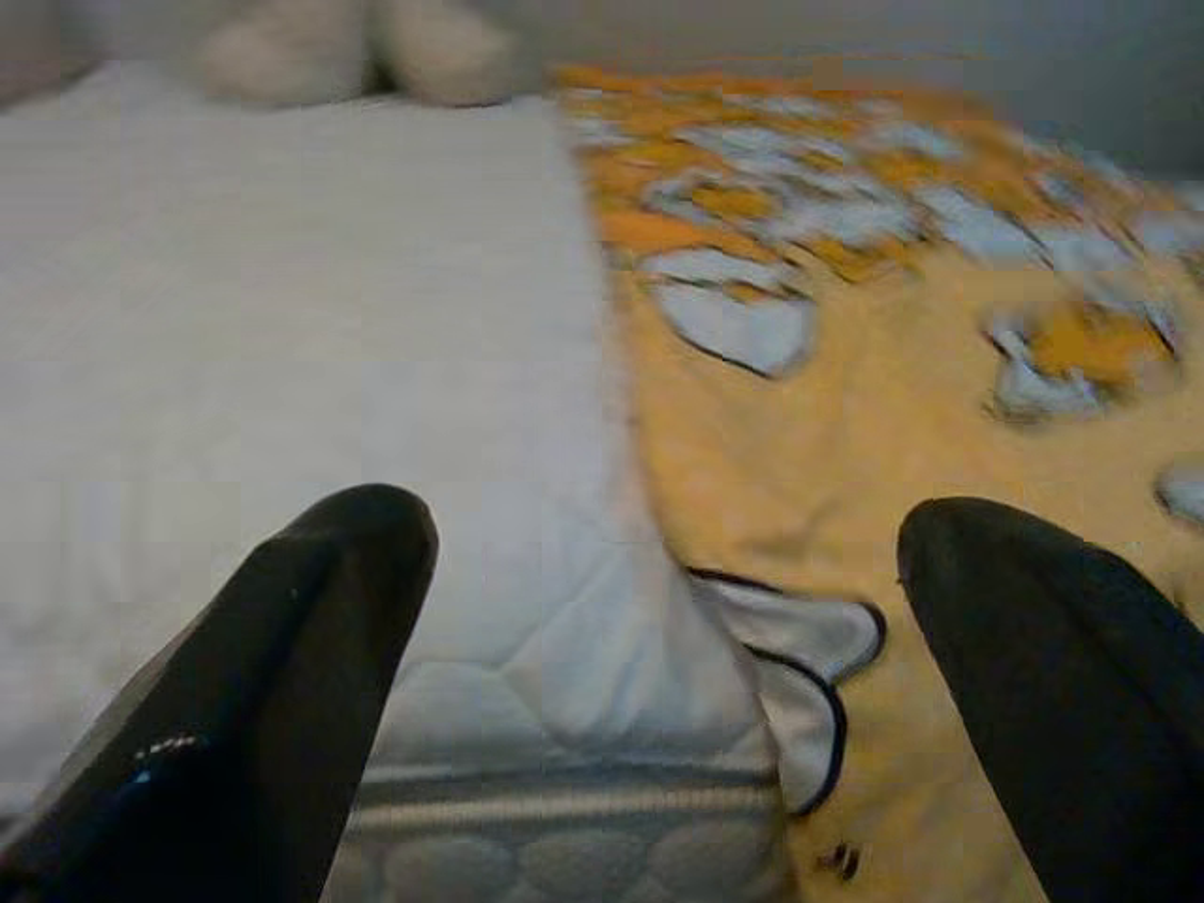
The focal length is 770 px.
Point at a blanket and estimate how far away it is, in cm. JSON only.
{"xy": [892, 300], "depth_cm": 60.8}
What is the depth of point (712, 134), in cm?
105.3
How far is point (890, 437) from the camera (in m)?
0.450
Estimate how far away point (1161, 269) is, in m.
0.701
